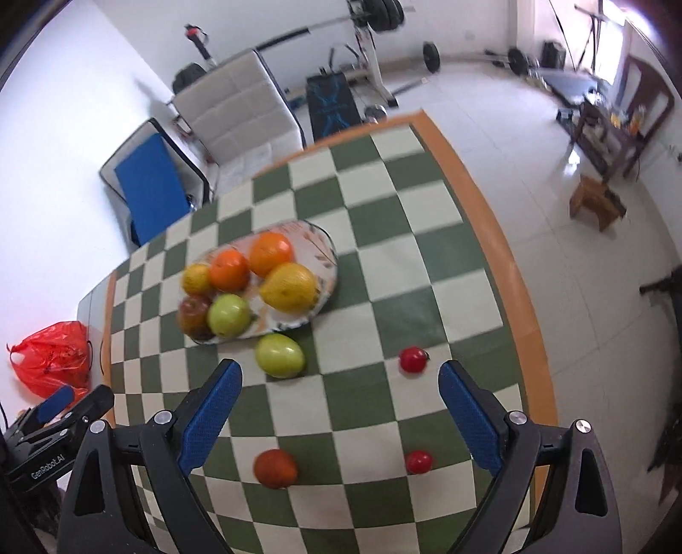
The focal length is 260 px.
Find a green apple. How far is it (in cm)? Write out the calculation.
Pixel: (279, 356)
Opposite edges: (260, 339), (299, 375)
Size in the image = sqrt((299 - 260)**2 + (375 - 339)**2) = 53 px
Real size ~ 6.4 cm
Depth = focal length * real size / size in the image = 260 * 6.4 / 53 = 31.4 cm
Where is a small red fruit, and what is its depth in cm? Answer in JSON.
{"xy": [413, 359], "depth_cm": 27.1}
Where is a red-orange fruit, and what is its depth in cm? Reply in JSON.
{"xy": [275, 468], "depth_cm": 24.8}
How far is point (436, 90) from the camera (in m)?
1.406
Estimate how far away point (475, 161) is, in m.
1.145
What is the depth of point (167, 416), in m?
0.067
